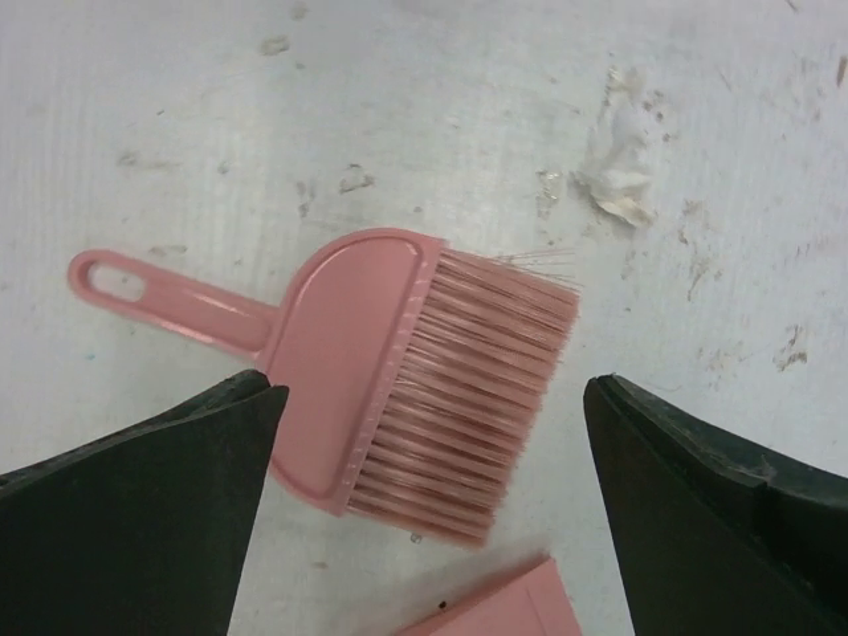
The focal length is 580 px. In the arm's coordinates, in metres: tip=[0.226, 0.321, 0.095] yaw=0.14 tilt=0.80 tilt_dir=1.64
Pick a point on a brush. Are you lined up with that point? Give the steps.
Brush: pixel (414, 359)
Going straight down, the gripper lands at: (417, 345)
Error right in the picture ≈ -0.001 m
Error up in the picture ≈ -0.006 m
Picture right, in the arm's axes = (cos(yaw), sin(yaw)) = (cos(0.14), sin(0.14)) = (0.990, 0.140)
Picture up, in the arm's axes = (-sin(yaw), cos(yaw)) = (-0.140, 0.990)
Move = error right × picture right + error up × picture up = -0.001 × (0.990, 0.140) + (-0.006) × (-0.140, 0.990) = (0.000, -0.006) m
Goal = tip + move = (0.226, 0.321) + (0.000, -0.006) = (0.226, 0.315) m
Length of the move = √(0.000² + (-0.006)²) = 0.006 m
Lined up (within 0.02 m)? 0.006 < 0.02, so yes
